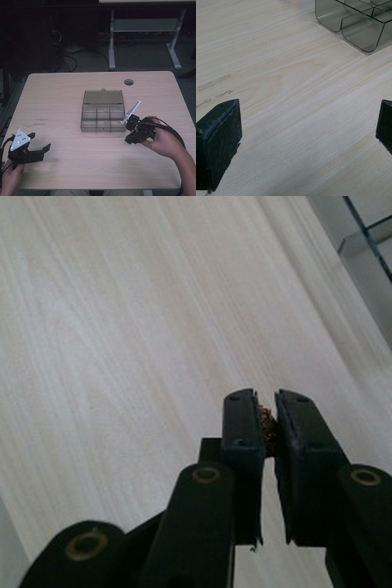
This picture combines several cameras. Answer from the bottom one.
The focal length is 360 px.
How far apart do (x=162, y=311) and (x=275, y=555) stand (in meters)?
0.141

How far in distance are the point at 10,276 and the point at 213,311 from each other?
4.60 inches

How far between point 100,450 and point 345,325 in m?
0.145

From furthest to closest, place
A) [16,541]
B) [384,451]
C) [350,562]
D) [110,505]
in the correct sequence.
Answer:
[16,541]
[110,505]
[384,451]
[350,562]

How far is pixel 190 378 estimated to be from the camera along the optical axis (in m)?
0.190

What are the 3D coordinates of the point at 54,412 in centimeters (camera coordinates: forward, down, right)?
(20.0, 1.1, -7.6)

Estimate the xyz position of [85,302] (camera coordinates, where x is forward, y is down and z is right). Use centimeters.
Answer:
(20.1, -4.9, -6.0)

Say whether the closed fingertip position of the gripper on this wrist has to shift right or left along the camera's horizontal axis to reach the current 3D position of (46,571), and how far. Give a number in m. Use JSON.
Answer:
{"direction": "left", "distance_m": 0.041}

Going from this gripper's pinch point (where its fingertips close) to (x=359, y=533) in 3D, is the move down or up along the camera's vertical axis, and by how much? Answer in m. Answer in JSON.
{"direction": "down", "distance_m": 0.017}

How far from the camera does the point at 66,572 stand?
5.1 centimetres

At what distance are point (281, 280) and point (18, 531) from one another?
195 millimetres

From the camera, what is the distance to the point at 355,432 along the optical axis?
0.573 feet

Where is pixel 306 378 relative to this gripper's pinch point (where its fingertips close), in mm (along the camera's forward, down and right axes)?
(69, -14, 38)

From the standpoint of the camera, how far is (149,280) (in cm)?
19.7

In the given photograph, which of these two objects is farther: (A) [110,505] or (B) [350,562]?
(A) [110,505]

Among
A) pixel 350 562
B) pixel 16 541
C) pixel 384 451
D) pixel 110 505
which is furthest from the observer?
pixel 16 541

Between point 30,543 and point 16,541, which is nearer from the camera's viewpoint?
point 30,543

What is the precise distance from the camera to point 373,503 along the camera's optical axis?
0.059m

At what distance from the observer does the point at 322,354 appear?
179mm

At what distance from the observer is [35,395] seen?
0.202 meters

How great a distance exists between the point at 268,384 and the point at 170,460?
0.212ft

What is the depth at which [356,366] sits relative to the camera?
176 millimetres

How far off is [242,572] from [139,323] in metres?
0.140

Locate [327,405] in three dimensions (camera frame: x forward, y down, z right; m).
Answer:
(0.178, 0.007, 0.068)

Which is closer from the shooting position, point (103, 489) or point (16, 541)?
point (103, 489)

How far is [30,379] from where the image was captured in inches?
8.01

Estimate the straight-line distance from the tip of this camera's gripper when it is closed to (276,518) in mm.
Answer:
91
